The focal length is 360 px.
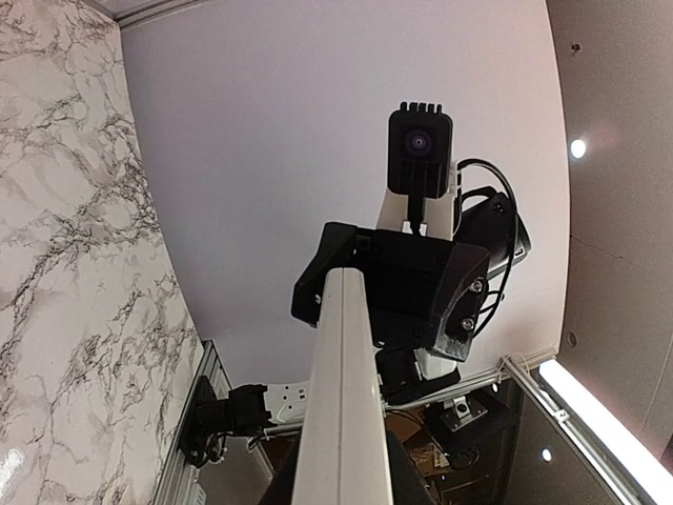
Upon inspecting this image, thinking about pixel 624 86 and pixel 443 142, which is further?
pixel 624 86

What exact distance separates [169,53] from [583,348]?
8.502 ft

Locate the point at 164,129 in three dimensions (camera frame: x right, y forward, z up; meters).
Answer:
(-0.347, 0.600, 0.252)

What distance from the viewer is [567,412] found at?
631 millimetres

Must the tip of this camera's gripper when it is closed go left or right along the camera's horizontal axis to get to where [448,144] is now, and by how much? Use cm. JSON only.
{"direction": "right", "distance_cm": 5.9}

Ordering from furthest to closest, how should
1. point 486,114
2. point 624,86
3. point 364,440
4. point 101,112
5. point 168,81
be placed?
point 624,86 → point 486,114 → point 168,81 → point 101,112 → point 364,440

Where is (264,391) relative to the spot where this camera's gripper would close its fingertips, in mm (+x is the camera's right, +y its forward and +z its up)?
(-132, 464, -167)

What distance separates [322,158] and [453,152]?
0.276m

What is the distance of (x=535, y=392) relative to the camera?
0.731 metres

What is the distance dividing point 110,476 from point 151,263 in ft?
1.194

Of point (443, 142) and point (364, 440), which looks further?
point (443, 142)

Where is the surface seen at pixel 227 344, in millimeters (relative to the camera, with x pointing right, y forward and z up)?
(-262, 764, -192)

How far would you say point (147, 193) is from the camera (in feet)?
1.934

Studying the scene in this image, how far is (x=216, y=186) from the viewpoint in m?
0.652

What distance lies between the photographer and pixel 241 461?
0.076m

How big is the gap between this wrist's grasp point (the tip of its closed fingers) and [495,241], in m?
0.218

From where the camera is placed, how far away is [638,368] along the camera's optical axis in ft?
4.671

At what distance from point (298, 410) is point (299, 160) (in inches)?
17.82

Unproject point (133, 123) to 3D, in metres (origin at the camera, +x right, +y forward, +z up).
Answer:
(-0.391, 0.549, 0.254)

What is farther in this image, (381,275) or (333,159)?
(333,159)

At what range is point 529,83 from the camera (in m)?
0.669

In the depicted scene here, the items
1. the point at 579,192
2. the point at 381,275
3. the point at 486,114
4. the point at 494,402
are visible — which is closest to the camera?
the point at 381,275

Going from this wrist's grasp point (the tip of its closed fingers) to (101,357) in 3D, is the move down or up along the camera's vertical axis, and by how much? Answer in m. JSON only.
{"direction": "down", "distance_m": 0.066}

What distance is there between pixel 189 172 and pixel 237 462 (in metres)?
0.661

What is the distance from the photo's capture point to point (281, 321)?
76.1 centimetres

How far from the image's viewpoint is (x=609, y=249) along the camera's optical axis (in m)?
1.573

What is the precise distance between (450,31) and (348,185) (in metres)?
0.403
